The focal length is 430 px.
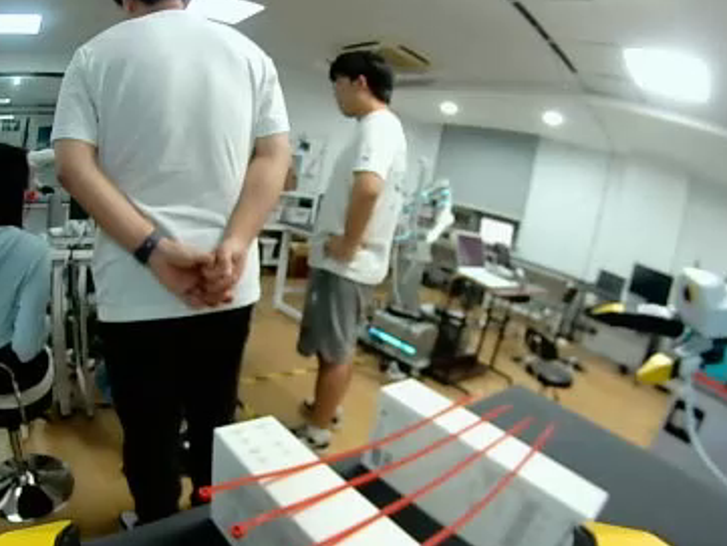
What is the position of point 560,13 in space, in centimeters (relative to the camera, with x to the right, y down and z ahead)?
(128.9, -174.9, 219.3)

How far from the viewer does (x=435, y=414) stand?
0.44m

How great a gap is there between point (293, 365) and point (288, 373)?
0.12 metres

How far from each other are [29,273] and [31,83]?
5616mm

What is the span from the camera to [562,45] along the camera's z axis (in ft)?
8.68

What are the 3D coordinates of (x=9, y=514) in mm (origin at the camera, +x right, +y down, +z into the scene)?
(-1172, 741, 866)

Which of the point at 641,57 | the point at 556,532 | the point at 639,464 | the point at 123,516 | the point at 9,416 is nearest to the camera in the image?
the point at 556,532

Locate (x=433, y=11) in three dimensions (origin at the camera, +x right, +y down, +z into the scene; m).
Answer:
(0.549, -1.978, 2.729)

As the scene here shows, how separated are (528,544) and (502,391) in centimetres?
51.0

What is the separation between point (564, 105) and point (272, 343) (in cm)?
353.7

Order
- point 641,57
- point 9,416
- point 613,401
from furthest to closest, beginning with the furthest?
point 613,401 → point 641,57 → point 9,416

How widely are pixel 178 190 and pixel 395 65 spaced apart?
13.291 ft

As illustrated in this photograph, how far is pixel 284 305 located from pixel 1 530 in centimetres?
291.2

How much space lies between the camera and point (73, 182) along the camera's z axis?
64.5 cm

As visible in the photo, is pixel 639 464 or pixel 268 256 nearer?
pixel 639 464

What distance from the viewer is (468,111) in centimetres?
507.0

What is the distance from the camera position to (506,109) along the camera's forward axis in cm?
451.7

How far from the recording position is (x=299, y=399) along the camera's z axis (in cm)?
218.7

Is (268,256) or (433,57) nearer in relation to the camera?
(433,57)

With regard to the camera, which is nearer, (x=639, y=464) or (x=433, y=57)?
(x=639, y=464)

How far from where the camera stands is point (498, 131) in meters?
5.57

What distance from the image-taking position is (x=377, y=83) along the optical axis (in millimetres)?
1500

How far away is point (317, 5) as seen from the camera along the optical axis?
2.93 meters
